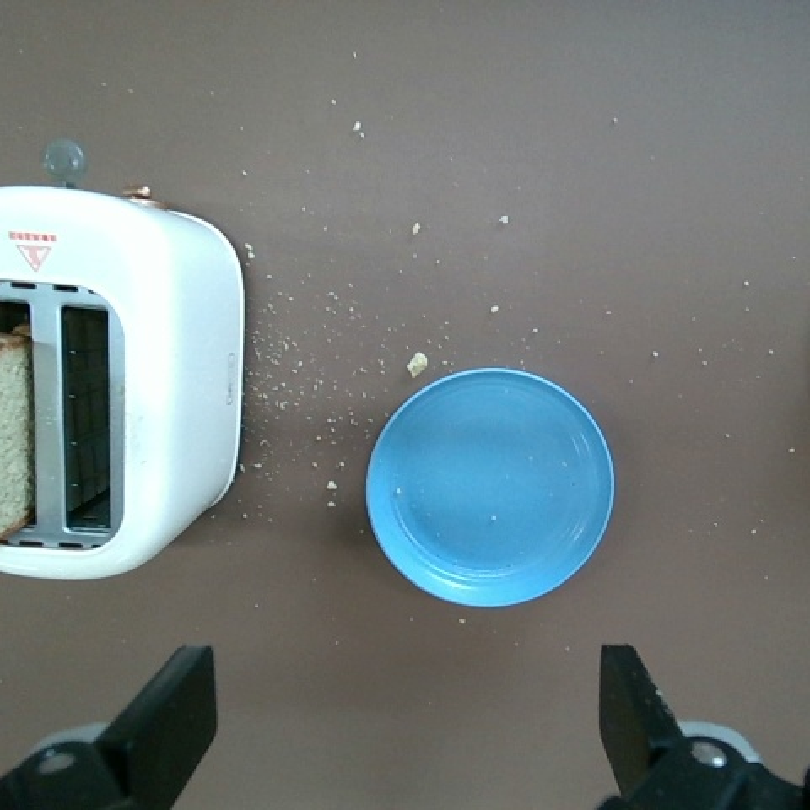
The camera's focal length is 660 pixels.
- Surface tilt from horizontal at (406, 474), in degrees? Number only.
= 12
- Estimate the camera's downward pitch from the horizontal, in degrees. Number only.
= 80
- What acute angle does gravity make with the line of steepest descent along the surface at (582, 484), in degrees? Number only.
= 75
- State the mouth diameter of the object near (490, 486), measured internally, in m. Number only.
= 0.185
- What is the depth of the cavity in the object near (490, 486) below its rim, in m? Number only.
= 0.017
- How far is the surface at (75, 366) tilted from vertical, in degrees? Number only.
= 17
